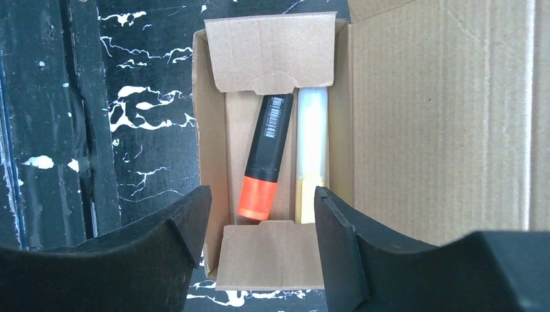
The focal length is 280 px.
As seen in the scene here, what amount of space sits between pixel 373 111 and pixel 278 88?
7.1 cm

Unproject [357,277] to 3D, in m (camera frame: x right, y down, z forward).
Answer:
(0.022, 0.032, 0.075)

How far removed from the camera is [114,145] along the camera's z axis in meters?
0.254

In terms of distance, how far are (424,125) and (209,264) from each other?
0.166 meters

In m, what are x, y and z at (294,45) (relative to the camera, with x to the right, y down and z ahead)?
(0.013, -0.077, 0.191)

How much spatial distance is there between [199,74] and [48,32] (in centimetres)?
17.9

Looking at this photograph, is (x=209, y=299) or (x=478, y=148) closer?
(x=478, y=148)

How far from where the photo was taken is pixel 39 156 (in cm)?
26.3

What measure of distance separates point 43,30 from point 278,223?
277mm

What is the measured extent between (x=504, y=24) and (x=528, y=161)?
0.200 feet

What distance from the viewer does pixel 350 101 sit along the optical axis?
188 millimetres

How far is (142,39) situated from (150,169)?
0.115m

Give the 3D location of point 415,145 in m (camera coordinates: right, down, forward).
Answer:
(0.078, -0.008, 0.156)

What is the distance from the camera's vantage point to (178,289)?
0.099 meters

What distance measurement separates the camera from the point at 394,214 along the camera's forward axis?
16.6 cm

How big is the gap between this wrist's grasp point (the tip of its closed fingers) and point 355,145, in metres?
0.074

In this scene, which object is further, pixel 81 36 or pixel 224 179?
pixel 81 36

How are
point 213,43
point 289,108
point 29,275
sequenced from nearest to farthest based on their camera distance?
point 29,275 < point 213,43 < point 289,108

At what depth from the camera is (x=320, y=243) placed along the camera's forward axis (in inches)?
5.14

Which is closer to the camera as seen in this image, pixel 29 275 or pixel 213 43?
pixel 29 275

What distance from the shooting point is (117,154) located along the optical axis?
0.835ft

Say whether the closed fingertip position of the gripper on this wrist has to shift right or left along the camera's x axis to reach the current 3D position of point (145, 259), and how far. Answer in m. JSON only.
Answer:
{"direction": "left", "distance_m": 0.026}

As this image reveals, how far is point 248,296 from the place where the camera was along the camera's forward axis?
252 mm

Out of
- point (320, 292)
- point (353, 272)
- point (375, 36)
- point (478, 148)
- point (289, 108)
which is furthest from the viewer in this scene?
point (320, 292)

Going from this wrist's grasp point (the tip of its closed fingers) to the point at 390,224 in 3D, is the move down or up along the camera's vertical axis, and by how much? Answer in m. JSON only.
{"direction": "down", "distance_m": 0.022}

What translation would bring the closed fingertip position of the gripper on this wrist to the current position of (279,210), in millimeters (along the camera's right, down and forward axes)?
(11, 27, 93)

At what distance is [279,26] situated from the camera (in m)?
0.185
